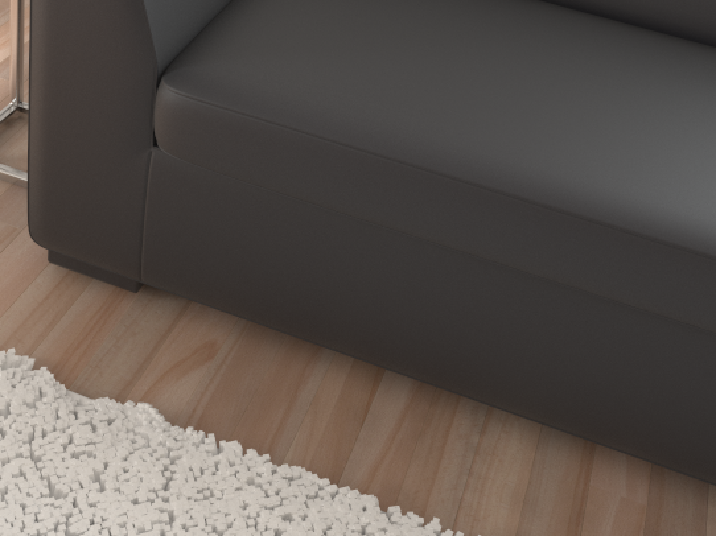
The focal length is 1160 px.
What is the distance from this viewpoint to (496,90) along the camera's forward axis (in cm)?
172

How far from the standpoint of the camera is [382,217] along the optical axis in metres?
1.64

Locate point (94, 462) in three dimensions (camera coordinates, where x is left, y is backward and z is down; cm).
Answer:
(36, -165, 26)

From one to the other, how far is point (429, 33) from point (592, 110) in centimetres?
29

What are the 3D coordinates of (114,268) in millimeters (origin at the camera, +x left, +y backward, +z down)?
(398, -1908, 1)

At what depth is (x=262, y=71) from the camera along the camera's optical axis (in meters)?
1.67

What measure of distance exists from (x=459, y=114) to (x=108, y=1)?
525 millimetres

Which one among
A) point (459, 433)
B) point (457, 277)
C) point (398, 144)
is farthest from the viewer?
point (459, 433)

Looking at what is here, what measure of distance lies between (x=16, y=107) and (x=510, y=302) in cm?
114

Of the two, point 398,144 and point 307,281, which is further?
point 307,281

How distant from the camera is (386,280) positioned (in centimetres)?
174

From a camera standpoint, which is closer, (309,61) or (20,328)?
(309,61)

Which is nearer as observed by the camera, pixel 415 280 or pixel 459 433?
pixel 415 280

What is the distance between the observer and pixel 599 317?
1.67m

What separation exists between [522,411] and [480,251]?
0.31m

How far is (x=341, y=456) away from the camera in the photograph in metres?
1.78

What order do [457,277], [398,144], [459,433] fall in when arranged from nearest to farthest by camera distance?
[398,144] < [457,277] < [459,433]

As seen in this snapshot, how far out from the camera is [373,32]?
1808mm

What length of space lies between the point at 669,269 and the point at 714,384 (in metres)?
0.21

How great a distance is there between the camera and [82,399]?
176cm

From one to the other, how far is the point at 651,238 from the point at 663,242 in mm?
15

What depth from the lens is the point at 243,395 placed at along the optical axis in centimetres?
184

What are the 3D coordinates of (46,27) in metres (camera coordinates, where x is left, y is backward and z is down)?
(0.46, -1.66, -0.35)
